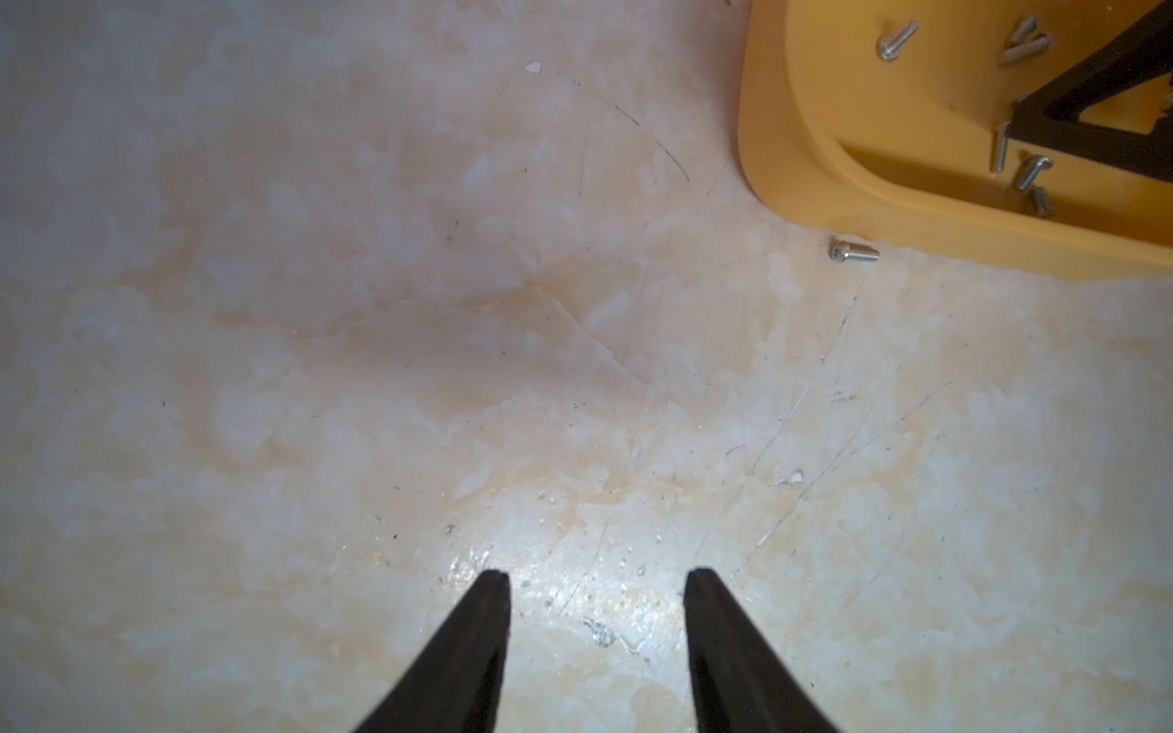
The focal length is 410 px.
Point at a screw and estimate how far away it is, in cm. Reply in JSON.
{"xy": [845, 250], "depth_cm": 20.3}
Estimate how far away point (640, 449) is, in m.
0.196
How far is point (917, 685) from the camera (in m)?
0.215
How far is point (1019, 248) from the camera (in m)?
0.164
